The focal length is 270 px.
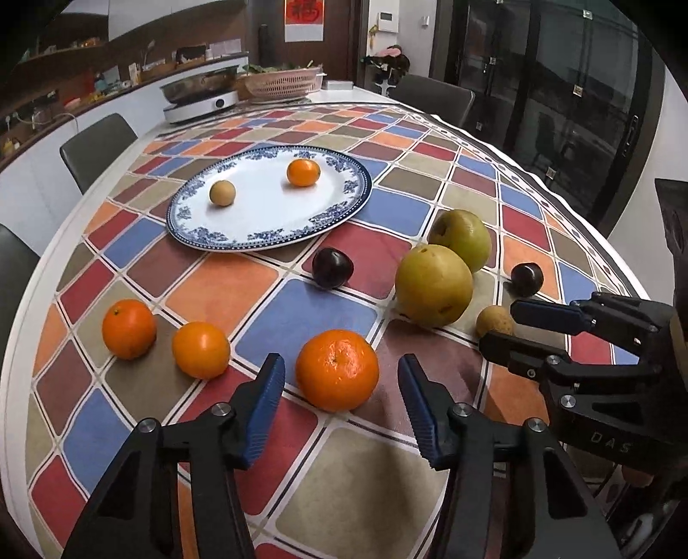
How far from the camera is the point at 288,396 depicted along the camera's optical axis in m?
0.132

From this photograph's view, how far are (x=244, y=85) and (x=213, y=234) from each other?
76.4 centimetres

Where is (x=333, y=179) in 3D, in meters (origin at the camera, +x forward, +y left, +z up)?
(0.271, 0.009, 0.124)

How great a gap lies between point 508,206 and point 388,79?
80.02 inches

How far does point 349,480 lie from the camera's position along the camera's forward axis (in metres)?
0.105

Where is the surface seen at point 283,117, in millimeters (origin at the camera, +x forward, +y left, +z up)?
(492, 130, 396)

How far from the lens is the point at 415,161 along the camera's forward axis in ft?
1.092

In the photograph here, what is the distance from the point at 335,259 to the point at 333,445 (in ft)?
0.361

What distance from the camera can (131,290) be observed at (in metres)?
0.173

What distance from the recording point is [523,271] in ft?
0.564

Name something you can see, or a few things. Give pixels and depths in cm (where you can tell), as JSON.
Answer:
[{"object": "small tan fruit", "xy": [222, 193], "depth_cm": 22.7}, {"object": "pink basket", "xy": [282, 81], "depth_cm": 54.6}, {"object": "blue-rimmed white plate", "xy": [194, 232], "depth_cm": 20.1}, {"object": "small orange", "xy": [303, 172], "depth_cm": 24.7}, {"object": "pot", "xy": [198, 84]}]

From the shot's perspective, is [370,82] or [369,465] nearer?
[369,465]

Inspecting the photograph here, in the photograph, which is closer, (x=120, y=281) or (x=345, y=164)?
(x=120, y=281)

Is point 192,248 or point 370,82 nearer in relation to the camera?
point 192,248

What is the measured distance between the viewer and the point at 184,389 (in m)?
0.128

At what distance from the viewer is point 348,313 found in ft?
0.550

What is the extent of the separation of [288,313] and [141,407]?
0.116m

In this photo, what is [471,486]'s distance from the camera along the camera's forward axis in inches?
1.77
